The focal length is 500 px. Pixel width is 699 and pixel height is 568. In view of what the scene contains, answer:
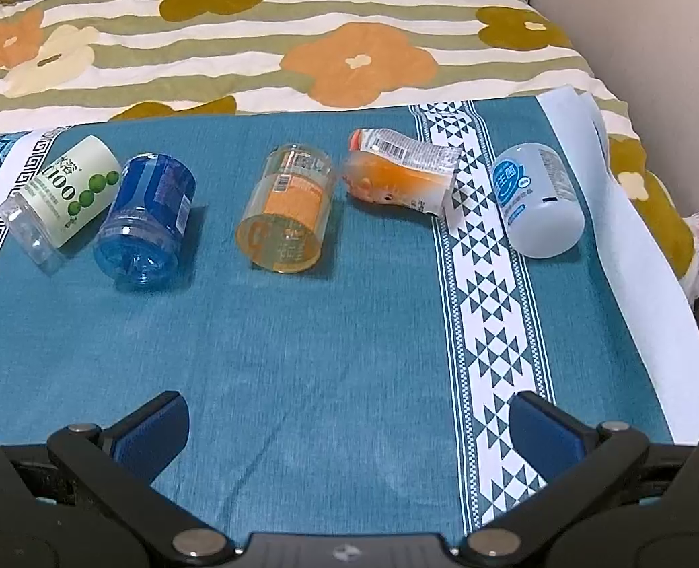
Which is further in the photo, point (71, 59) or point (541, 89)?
point (71, 59)

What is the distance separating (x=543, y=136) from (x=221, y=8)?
0.848 meters

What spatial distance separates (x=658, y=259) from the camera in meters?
0.297

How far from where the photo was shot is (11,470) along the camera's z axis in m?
0.066

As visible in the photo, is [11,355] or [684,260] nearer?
[11,355]

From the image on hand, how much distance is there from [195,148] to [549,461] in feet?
1.422

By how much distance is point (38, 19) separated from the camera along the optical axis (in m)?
1.012

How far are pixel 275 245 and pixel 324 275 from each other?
4.4 cm

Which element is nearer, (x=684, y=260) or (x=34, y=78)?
(x=684, y=260)

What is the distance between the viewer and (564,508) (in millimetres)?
63

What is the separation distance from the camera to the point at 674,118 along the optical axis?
0.786 metres

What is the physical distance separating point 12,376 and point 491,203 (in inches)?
16.27

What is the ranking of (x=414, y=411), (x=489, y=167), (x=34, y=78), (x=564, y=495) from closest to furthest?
(x=564, y=495), (x=414, y=411), (x=489, y=167), (x=34, y=78)

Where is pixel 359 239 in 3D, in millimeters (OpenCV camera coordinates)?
(8, -34, 388)

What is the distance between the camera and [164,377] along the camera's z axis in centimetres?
32.2

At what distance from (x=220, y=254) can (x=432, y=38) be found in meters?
0.759

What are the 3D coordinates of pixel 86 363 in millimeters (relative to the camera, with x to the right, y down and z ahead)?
(-191, 58, 326)

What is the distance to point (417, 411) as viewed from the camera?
1.015 feet

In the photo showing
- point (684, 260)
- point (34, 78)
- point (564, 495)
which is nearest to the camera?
point (564, 495)

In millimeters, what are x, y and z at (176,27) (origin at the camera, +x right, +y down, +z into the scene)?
(-378, -561, 950)

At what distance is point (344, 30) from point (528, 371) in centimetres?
83.7

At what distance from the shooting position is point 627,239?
32.0 cm

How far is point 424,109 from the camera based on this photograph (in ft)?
1.672
